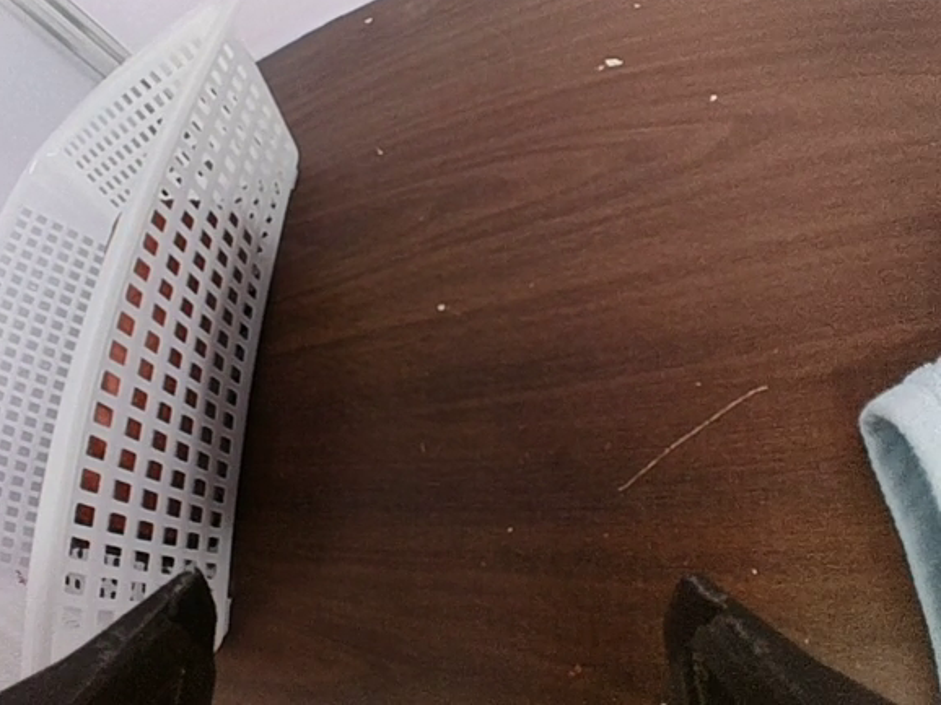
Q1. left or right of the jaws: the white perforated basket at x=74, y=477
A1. Left.

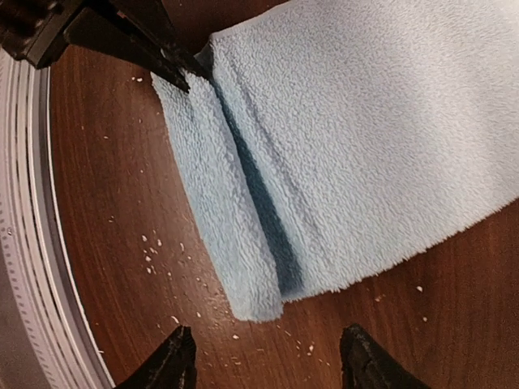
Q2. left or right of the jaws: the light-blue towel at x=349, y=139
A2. Right.

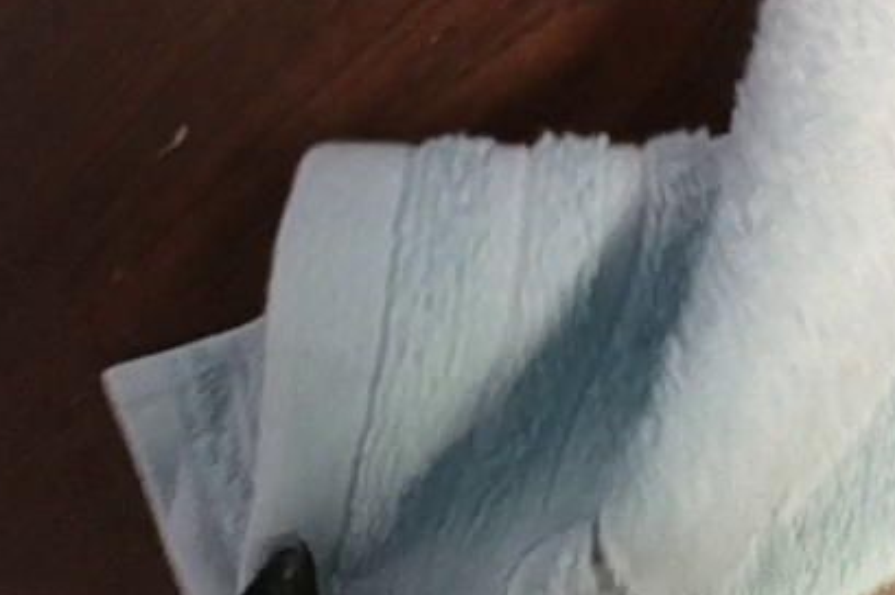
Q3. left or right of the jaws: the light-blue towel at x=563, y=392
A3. Right.

